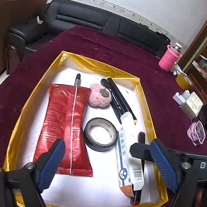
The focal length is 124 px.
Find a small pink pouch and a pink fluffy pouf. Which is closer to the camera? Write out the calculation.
Small pink pouch: at (198, 132), depth ≈ 32.5 cm
Pink fluffy pouf: at (99, 97), depth ≈ 24.7 cm
Comparison: 24.7 < 32.5
Answer: pink fluffy pouf
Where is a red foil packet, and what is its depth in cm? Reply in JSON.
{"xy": [66, 125], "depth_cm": 17.7}
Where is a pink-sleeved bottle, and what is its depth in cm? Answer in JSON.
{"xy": [169, 57], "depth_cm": 60.0}
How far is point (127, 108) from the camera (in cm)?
27.6
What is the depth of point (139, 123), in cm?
27.4
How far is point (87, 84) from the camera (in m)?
0.293
